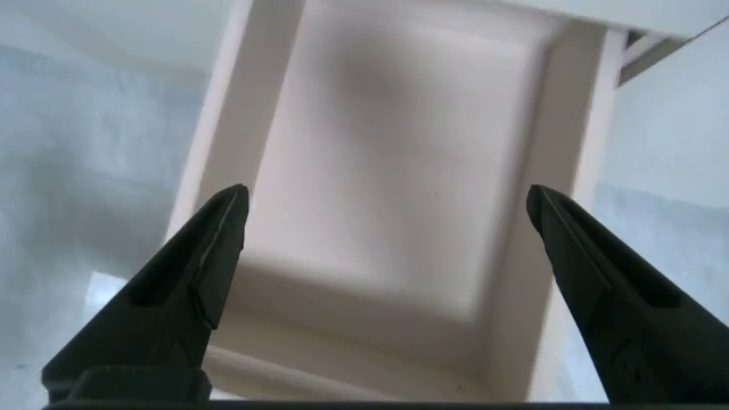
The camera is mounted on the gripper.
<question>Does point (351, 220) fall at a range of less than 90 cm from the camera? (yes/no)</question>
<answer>yes</answer>
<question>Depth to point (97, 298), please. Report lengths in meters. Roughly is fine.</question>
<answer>Estimated at 0.84 m.</answer>
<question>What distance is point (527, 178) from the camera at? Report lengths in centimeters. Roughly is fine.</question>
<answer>Looks like 41 cm.</answer>
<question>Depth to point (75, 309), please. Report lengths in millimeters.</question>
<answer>Its depth is about 844 mm.</answer>
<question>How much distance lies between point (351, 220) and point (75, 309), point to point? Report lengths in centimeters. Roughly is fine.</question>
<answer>About 77 cm.</answer>
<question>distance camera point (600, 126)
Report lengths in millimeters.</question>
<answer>That's 320 mm.</answer>
